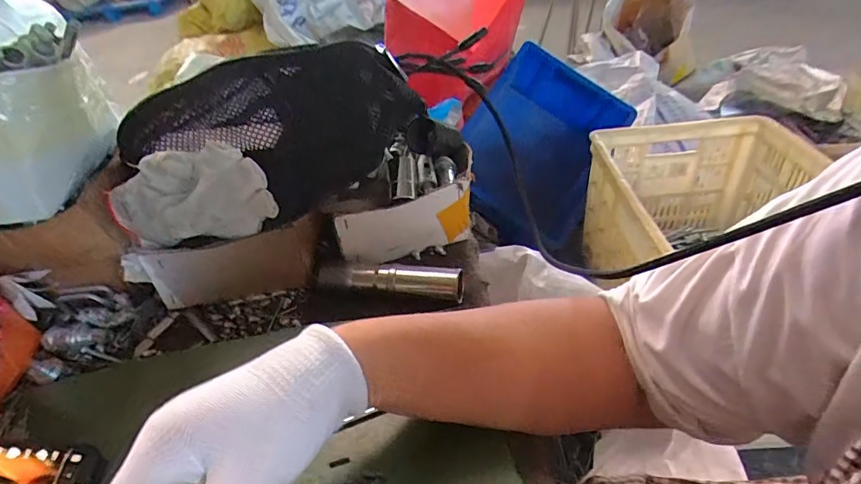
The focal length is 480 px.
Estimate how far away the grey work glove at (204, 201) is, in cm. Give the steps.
Edge pixels: (111, 212), (267, 180)
Actual size ≈ 12.0 cm
Size in the image = sqrt((267 - 111)^2 + (212 - 180)^2) = 159 px
Depth = focal length * actual size / size in the image = 480 * 12.0 / 159 = 36.2 cm
